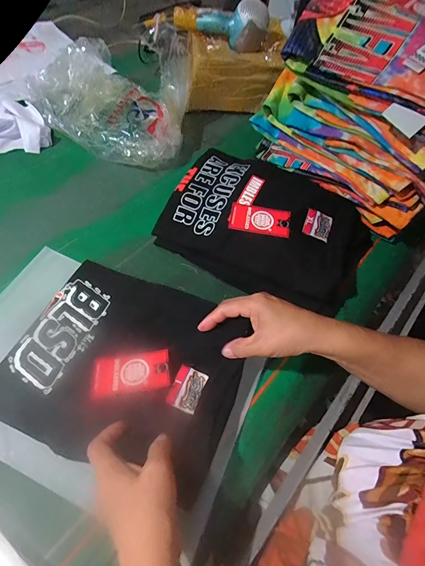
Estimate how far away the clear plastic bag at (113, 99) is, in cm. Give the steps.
Opposite edges: (27, 97), (188, 97)
Physical size ≈ 31.9 cm
Size in the image = 188 - 27 = 161 px
Focal length ≈ 300 px
Distance from the camera = focal length × physical size / size in the image = 300 × 31.9 / 161 = 59.4 cm
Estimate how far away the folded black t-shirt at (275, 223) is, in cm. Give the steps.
Opposite edges: (171, 195), (356, 287)
Physical size ≈ 33.2 cm
Size in the image = √((356 - 171)² + (287 - 195)²) = 207 px
Distance from the camera = focal length × physical size / size in the image = 300 × 33.2 / 207 = 48.1 cm
